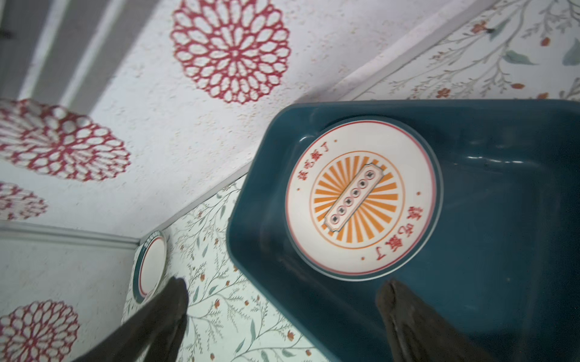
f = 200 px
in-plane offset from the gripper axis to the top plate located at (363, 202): Right: 89 mm / down: 43 mm.
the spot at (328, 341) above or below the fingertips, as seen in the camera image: Below.
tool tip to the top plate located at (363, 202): 165 mm.
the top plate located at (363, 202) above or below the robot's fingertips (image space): Above.
